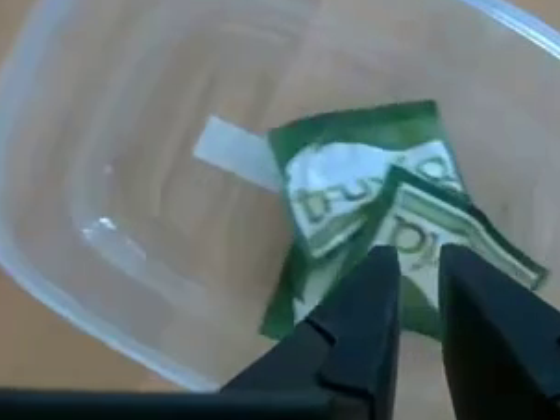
distance camera to the spot at pixel 302,95: 166 mm
the spot at pixel 474,69/the spot at pixel 518,308 closer to camera: the spot at pixel 518,308
range to the spot at pixel 154,346: 163 mm
depth reading for the spot at pixel 19,332: 164 mm
